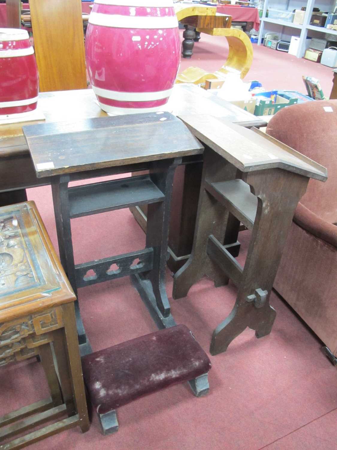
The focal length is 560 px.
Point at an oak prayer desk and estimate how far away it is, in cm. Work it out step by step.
Location: (102, 196)
Opposite edges: (104, 117), (158, 326)
Size in pixels = sqrt((158 - 104)^2 + (326 - 117)^2) = 216 px
Real size: about 71.8 cm
Depth = focal length * real size / size in pixels = 560 * 71.8 / 216 = 186.1 cm
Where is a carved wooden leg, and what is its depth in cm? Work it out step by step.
Location: (261, 253)
Opposite edges: (223, 351), (284, 171)
Size in pixels = sqrt((284 - 223)^2 + (351 - 171)^2) = 190 px
Real size: about 65.3 cm
Depth = focal length * real size / size in pixels = 560 * 65.3 / 190 = 192.5 cm
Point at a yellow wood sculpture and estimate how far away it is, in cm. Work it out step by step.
Location: (235, 45)
Opposite edges: (183, 3), (241, 78)
Size in pixels = sqrt((241 - 183)^2 + (78 - 3)^2) = 95 px
Real size: about 79.0 cm
Depth = focal length * real size / size in pixels = 560 * 79.0 / 95 = 465.7 cm
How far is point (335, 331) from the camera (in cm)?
208.3
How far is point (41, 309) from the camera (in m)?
1.52
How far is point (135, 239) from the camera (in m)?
2.77
